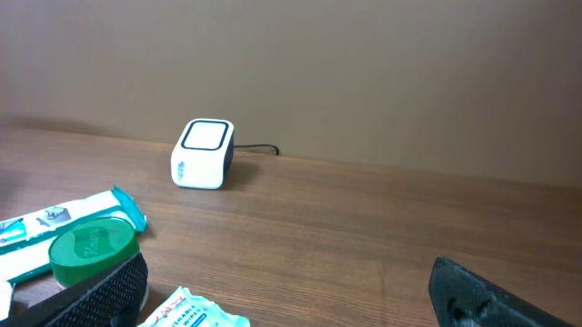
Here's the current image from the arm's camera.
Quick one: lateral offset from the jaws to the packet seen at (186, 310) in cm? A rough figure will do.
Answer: left: 9
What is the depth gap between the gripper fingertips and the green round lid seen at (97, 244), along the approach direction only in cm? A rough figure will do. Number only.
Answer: 13
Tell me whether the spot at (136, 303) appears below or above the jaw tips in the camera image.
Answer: below
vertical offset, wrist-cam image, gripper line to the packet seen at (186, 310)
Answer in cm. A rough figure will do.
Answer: down: 15
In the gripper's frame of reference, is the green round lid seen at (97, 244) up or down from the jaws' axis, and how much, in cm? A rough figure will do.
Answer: down: 10
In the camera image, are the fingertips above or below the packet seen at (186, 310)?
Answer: above
